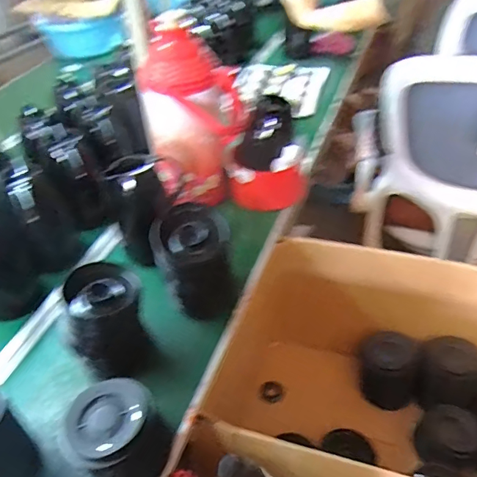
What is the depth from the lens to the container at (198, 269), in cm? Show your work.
Edge pixels: (193, 203), (193, 319)
True size across the view ≈ 21.0 cm
Apparent size = 319 − 203 = 116 px
Focal length ≈ 450 px
Distance from the camera = focal length × true size ÷ apparent size = 450 × 21.0 ÷ 116 = 81.5 cm
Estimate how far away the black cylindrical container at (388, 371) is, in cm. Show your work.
Edge pixels: (388, 330), (388, 411)
True size across the view ≈ 19.3 cm
Apparent size = 411 − 330 = 81 px
Distance from the camera = focal length × true size ÷ apparent size = 450 × 19.3 ÷ 81 = 107.2 cm
